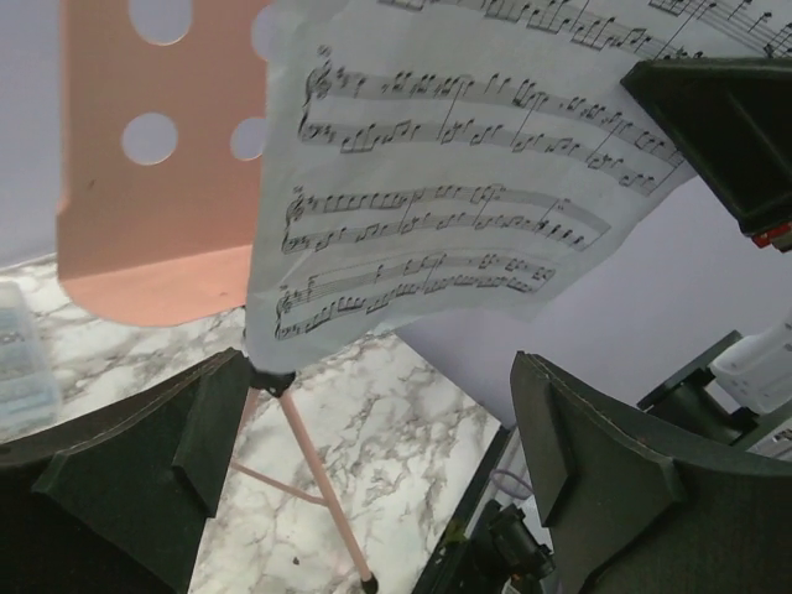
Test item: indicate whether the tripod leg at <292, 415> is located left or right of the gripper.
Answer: left
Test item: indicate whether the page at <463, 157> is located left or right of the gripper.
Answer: right
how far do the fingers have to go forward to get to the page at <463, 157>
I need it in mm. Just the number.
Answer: 95
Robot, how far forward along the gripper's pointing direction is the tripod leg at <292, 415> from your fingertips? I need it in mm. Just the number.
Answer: 149
